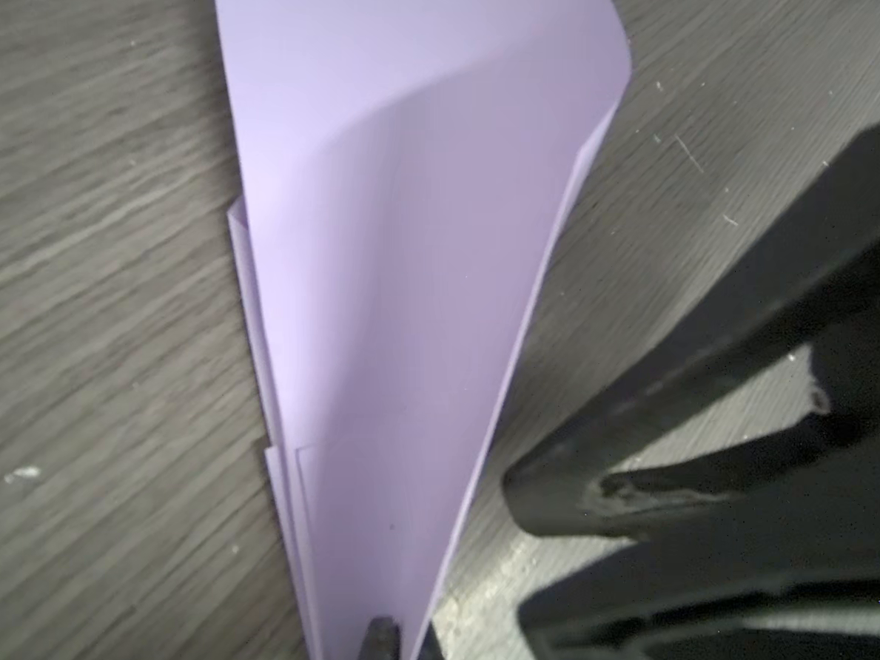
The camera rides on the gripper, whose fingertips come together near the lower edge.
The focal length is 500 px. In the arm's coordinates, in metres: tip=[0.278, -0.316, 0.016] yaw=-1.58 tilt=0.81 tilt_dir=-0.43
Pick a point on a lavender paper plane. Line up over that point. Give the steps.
Lavender paper plane: pixel (424, 99)
Where the gripper would land: (379, 646)
Offset right in the image ≈ 0.009 m
Offset up in the image ≈ 0.117 m
Image right, in the arm's axes = (cos(yaw), sin(yaw)) = (cos(-1.58), sin(-1.58)) = (-0.009, -1.000)
Image up, in the arm's axes = (-sin(yaw), cos(yaw)) = (1.000, -0.009)
Move = offset right × image right + offset up × image up = 0.009 × (-0.009, -1.000) + 0.117 × (1.000, -0.009) = (0.117, -0.010) m
Target = tip + move = (0.278, -0.316) + (0.117, -0.010) = (0.395, -0.326) m
Distance to move = √(0.117² + (-0.010)²) = 0.117 m
Lined up before the move (within 0.02 m)? 0.117 ≥ 0.02, so no
